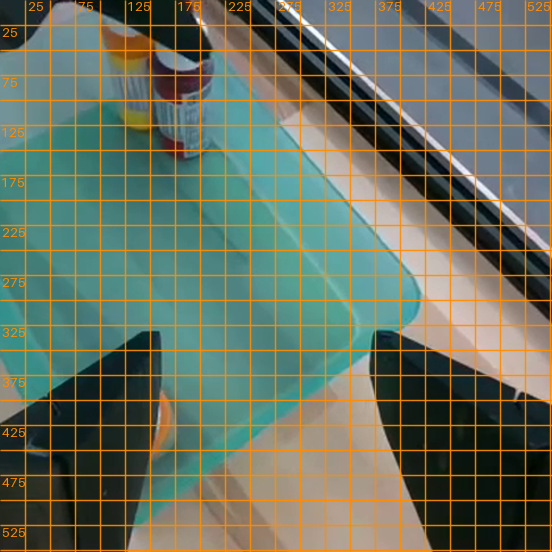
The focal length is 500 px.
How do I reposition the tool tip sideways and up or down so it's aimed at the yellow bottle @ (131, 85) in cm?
Needs 7.2 centimetres to the left and 5.8 centimetres up to point at the yellow bottle @ (131, 85).
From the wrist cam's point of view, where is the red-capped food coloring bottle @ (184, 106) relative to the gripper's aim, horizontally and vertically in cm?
That's 3.9 centimetres to the left and 4.6 centimetres up.
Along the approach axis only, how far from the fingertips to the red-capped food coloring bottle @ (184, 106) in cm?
Around 20.5 centimetres forward.
